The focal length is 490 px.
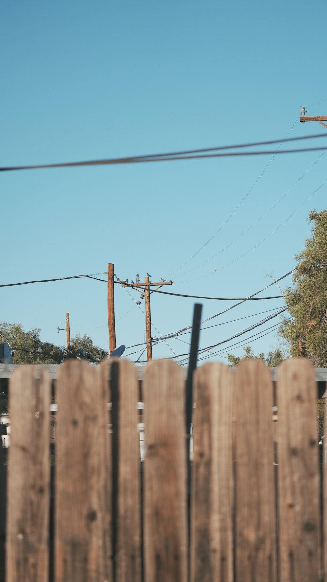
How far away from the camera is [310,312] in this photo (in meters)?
26.0

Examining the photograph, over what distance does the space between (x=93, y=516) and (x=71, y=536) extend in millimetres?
122

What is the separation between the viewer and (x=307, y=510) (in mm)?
2068

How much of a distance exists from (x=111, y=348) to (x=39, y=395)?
19.4 m

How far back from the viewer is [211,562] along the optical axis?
2004 mm

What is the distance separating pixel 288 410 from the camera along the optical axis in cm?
211

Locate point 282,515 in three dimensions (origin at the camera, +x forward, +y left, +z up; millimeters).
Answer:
(2064, -506, -951)

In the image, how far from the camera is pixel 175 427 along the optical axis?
2.07 meters

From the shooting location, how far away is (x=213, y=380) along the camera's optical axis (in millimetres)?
2098

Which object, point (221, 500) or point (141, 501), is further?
point (141, 501)

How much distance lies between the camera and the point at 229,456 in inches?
81.2

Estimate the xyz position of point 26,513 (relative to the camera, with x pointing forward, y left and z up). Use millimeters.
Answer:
(2010, 567, -919)

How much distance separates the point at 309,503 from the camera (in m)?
2.07

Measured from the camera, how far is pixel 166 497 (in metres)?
2.02

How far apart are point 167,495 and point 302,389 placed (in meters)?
0.73

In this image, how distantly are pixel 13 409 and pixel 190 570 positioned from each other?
1002 mm

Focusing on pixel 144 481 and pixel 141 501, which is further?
pixel 141 501

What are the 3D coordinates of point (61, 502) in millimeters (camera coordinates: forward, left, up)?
(2008, 422, -871)

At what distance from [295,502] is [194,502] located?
0.44 m

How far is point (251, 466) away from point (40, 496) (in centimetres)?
89
